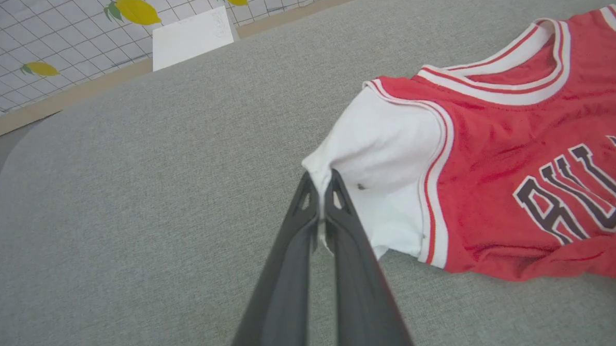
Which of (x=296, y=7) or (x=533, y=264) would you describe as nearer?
(x=533, y=264)

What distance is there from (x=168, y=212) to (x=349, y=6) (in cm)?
31.2

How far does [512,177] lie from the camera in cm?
18.3

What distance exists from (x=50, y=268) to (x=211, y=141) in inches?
7.32

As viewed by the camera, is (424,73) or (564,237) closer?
(564,237)

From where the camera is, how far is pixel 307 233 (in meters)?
0.076

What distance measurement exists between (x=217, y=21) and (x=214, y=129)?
0.589 metres

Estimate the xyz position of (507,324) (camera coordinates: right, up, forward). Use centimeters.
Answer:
(13.1, -9.9, 16.1)

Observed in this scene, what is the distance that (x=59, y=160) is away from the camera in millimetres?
276

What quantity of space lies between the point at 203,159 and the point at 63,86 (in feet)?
2.895

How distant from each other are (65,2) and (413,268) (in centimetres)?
91.0

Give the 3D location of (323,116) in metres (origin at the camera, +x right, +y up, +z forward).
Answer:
(0.015, 0.054, 0.233)

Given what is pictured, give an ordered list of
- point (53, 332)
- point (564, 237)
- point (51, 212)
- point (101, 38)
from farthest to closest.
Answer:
1. point (101, 38)
2. point (51, 212)
3. point (53, 332)
4. point (564, 237)

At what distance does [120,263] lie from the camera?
21.2 centimetres

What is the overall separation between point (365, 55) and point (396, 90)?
0.091 metres

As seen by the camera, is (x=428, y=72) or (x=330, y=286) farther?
(x=428, y=72)

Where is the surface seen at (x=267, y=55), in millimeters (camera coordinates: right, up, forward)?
(-47, 138, 286)

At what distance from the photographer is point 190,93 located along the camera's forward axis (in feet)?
0.912

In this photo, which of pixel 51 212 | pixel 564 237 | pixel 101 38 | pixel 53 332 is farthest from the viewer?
pixel 101 38

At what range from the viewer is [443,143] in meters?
0.165

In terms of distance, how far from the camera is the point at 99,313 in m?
0.202

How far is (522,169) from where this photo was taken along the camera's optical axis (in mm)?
184

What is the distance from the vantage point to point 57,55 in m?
0.665
